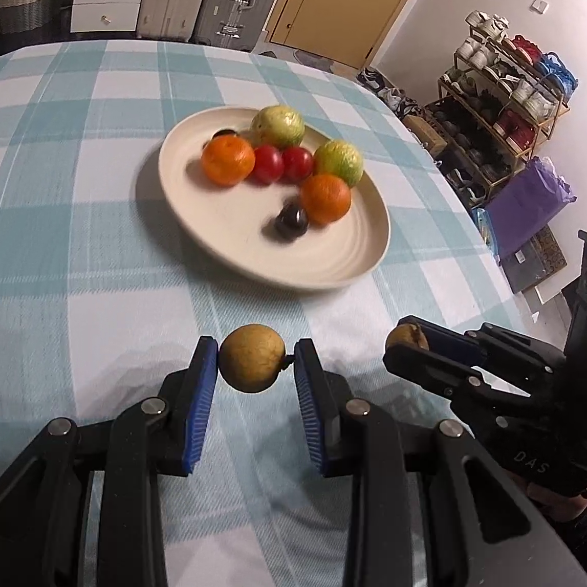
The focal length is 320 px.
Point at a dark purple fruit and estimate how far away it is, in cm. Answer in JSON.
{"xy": [290, 224], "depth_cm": 22.8}
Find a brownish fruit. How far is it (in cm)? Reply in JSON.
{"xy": [251, 354], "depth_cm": 11.6}
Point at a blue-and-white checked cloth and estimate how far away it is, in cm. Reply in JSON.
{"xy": [38, 284], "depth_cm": 16.3}
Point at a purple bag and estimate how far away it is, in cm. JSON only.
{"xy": [513, 222], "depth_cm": 120.3}
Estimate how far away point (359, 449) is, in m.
0.07
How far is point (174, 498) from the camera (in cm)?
12.9
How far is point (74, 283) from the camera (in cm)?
17.3
